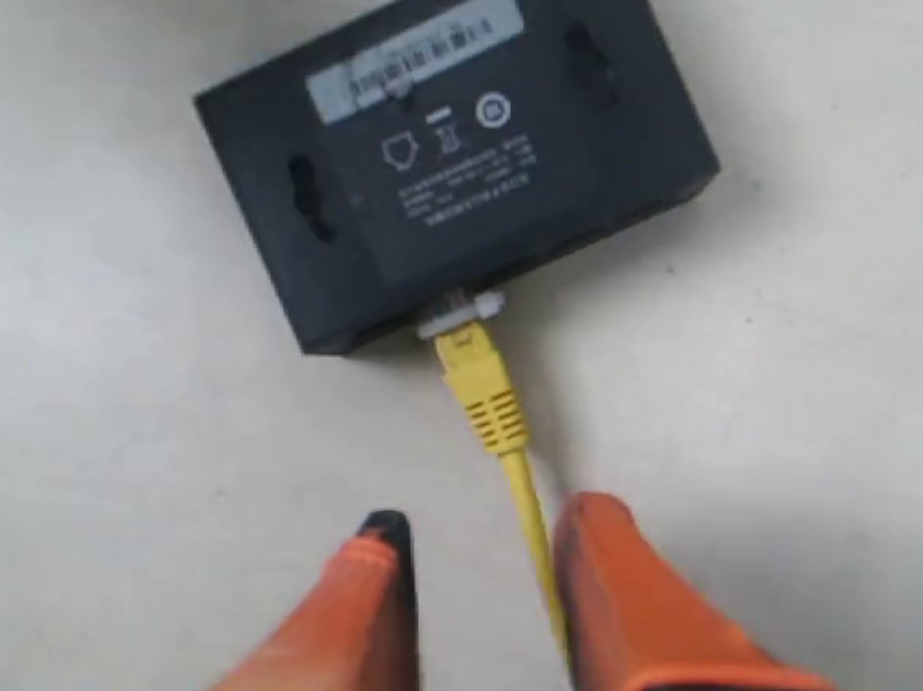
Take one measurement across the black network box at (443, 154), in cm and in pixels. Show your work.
Real size ≈ 8.3 cm
Endpoints: (252, 239), (671, 54)
Size in the image = sqrt((671 - 252)^2 + (239 - 54)^2) = 458 px
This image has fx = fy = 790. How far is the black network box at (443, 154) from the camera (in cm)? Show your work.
Distance = focal length * real size / size in the image = 790 * 8.3 / 458 = 14.3 cm
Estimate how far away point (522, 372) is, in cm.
16.7
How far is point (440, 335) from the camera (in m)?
0.154
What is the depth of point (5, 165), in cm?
17.9
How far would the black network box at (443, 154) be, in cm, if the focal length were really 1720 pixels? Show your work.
Distance = focal length * real size / size in the image = 1720 * 8.3 / 458 = 31.2 cm
